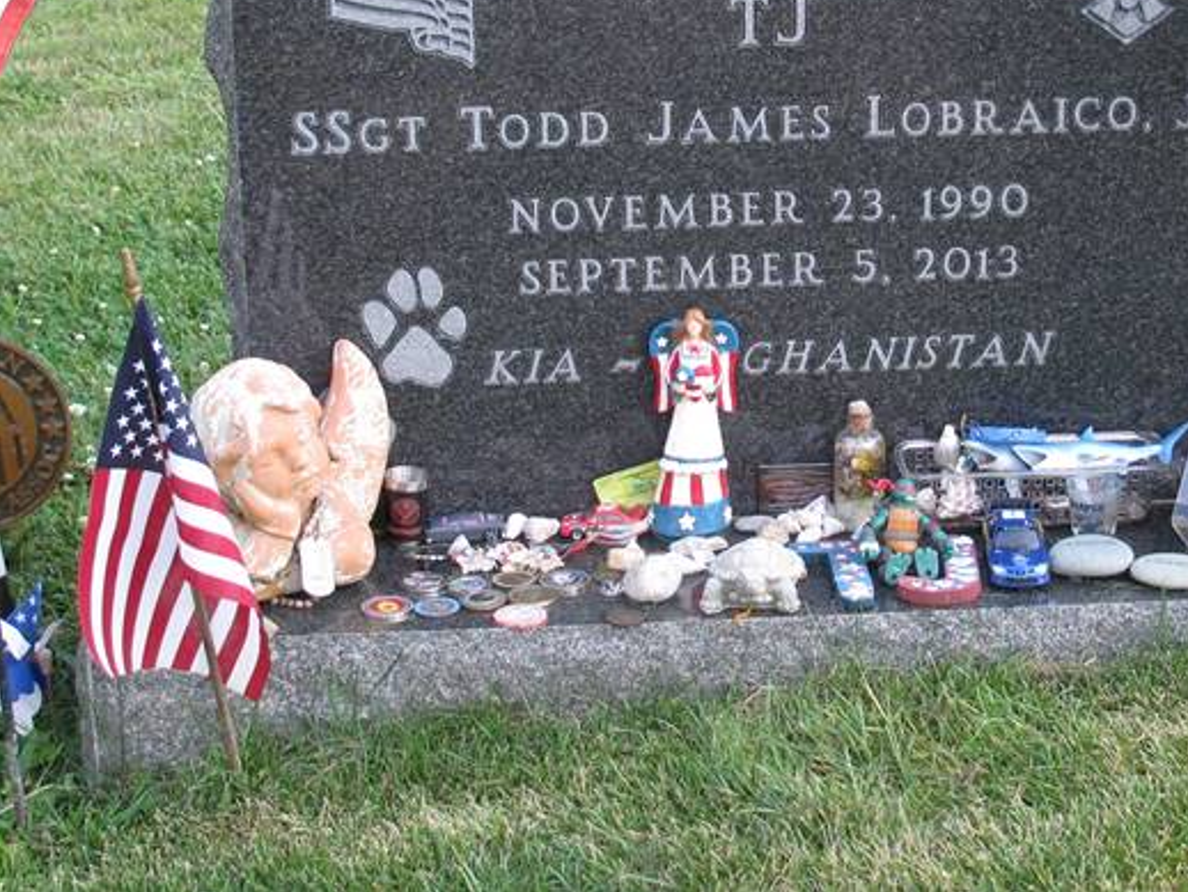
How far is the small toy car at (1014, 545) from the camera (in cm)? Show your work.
Edges: (1018, 502), (1018, 590)
Real size ≈ 18.6 cm
Size in pixels = 590 - 502 = 88 px
Focal length ≈ 2290 px
Distance = focal length * real size / size in pixels = 2290 * 18.6 / 88 = 484.0 cm
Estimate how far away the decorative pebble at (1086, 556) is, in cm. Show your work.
Edges: (1049, 557), (1134, 554)
Real size ≈ 17.9 cm
Size in pixels = sqrt((1134 - 1049)^2 + (557 - 554)^2) = 85 px
Distance = focal length * real size / size in pixels = 2290 * 17.9 / 85 = 482.2 cm
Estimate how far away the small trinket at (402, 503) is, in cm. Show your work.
Edges: (406, 464), (405, 542)
Real size ≈ 17.5 cm
Size in pixels = sqrt((406 - 405)^2 + (542 - 464)^2) = 78 px
Distance = focal length * real size / size in pixels = 2290 * 17.5 / 78 = 513.8 cm
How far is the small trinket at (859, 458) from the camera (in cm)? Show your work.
Edges: (862, 398), (854, 533)
Real size ≈ 30.4 cm
Size in pixels = sqrt((862 - 854)^2 + (533 - 398)^2) = 135 px
Distance = focal length * real size / size in pixels = 2290 * 30.4 / 135 = 515.7 cm
